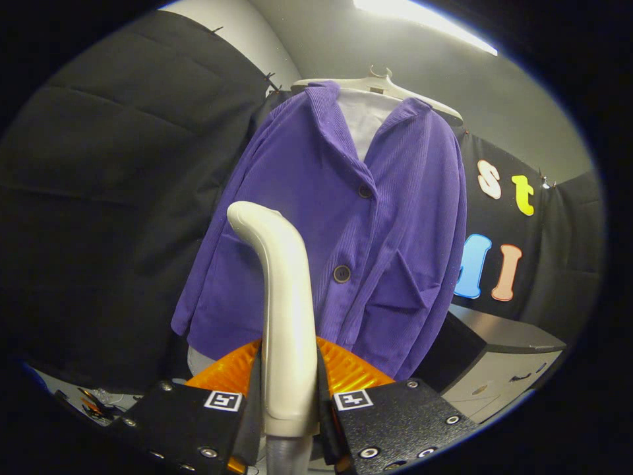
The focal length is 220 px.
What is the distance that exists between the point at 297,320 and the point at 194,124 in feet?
3.051

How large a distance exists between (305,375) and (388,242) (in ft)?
0.653

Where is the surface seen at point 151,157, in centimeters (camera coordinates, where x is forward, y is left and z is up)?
(54.7, 56.5, 33.9)

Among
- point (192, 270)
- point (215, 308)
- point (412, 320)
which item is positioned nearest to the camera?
point (412, 320)

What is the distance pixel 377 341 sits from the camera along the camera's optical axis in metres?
0.238

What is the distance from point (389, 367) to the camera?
230 millimetres

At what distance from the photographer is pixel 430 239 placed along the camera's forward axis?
0.869 feet

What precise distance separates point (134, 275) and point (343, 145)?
85.7 centimetres

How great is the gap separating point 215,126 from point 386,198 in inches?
34.84

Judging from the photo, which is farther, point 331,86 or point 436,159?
point 331,86

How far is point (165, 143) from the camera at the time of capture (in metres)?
0.577

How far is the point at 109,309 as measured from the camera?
0.495 metres

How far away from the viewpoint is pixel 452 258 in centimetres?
27.8

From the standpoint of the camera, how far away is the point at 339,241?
0.861ft

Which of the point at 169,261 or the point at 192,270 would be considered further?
the point at 169,261

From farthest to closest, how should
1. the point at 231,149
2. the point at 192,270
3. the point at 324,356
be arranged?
the point at 231,149 → the point at 192,270 → the point at 324,356

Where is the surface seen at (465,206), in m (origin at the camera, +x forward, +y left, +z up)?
(0.291, -0.248, 0.061)

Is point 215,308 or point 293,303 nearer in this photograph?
point 293,303

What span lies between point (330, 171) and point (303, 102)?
0.162 meters

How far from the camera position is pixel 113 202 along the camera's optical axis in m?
0.485

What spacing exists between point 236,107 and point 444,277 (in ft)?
3.700

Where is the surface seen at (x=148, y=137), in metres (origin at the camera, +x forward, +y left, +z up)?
(0.494, 0.556, 0.411)

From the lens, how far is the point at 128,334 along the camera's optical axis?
0.558 metres
